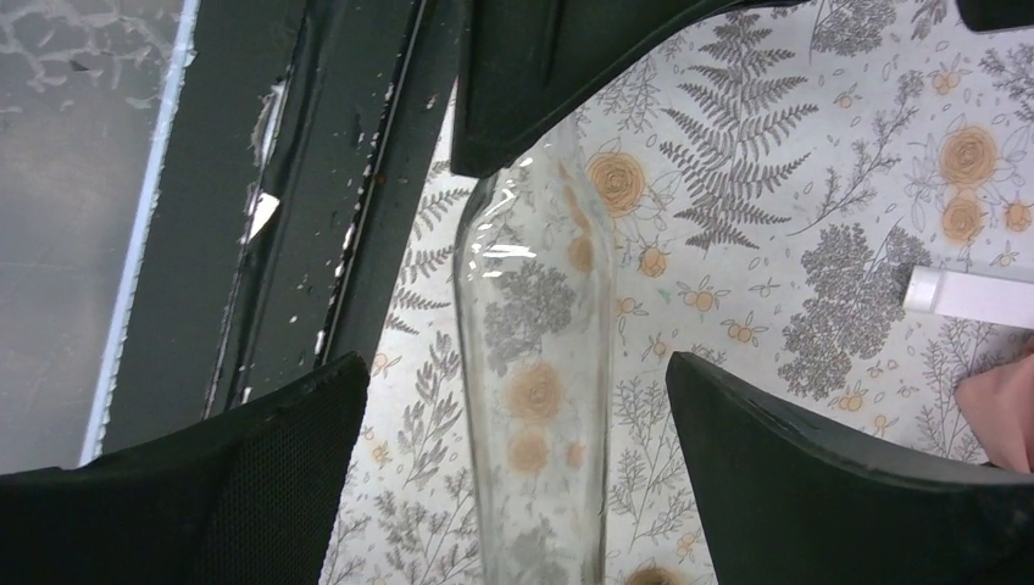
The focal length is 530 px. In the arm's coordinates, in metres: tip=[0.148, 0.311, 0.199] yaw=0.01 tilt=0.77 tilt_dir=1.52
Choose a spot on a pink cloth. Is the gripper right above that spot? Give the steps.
Pink cloth: at (996, 393)
Where the gripper would land: (507, 293)
Error right in the image ≈ 0.318 m
Error up in the image ≈ -0.066 m
Image right, in the arm's axes = (cos(yaw), sin(yaw)) = (cos(0.01), sin(0.01)) = (1.000, 0.010)
Image up, in the arm's axes = (-sin(yaw), cos(yaw)) = (-0.010, 1.000)
Move = error right × image right + error up × image up = 0.318 × (1.000, 0.010) + (-0.066) × (-0.010, 1.000) = (0.319, -0.063) m
Target = tip + move = (0.148, 0.311) + (0.319, -0.063) = (0.467, 0.248) m
Distance to move = √(0.319² + (-0.063)²) = 0.325 m
Lined up (within 0.02 m)? 0.325 ≥ 0.02, so no
